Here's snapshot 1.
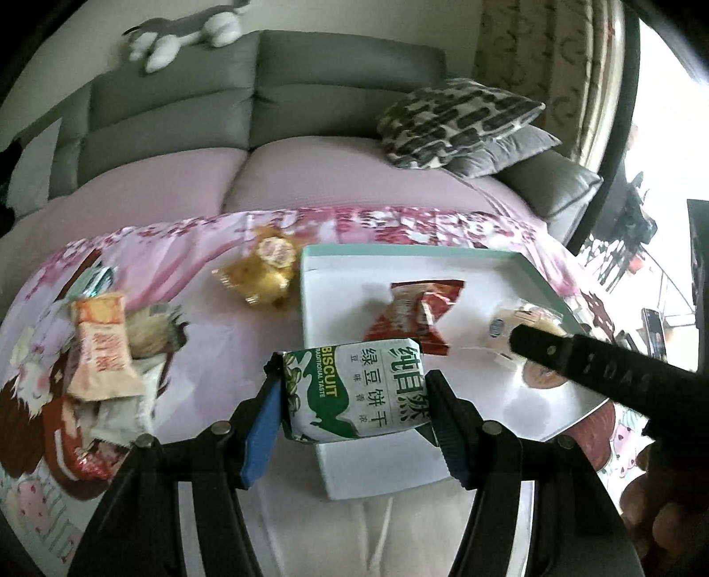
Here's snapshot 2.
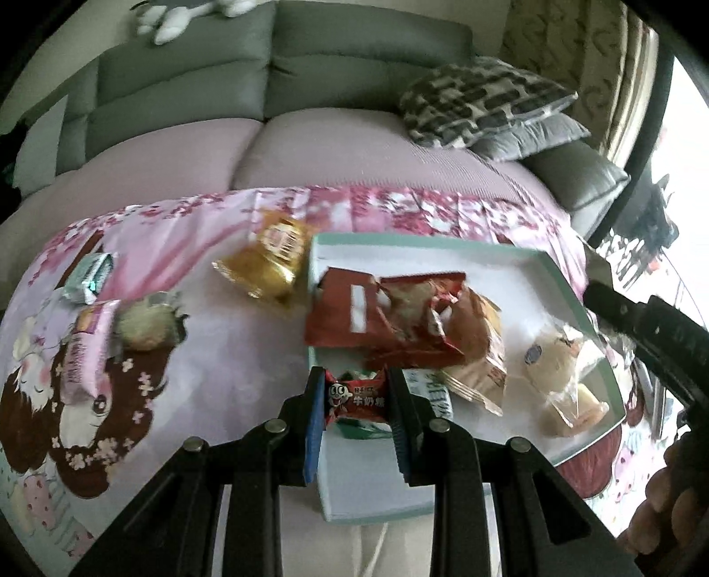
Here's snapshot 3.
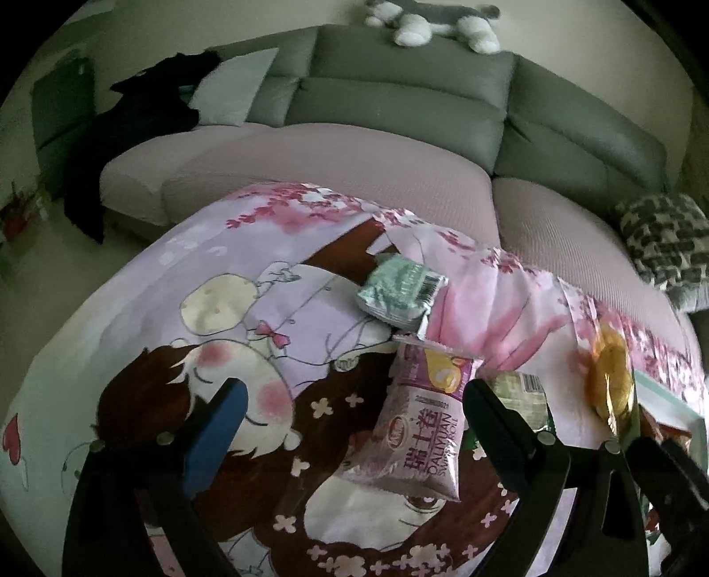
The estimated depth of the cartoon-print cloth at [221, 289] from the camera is 0.206 m.
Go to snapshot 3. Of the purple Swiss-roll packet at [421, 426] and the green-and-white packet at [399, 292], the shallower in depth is the purple Swiss-roll packet.
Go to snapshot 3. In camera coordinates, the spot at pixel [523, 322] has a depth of 0.227 m.
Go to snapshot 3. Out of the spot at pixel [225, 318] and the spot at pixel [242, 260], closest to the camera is the spot at pixel [225, 318].
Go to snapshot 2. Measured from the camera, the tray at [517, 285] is 0.276 m away.
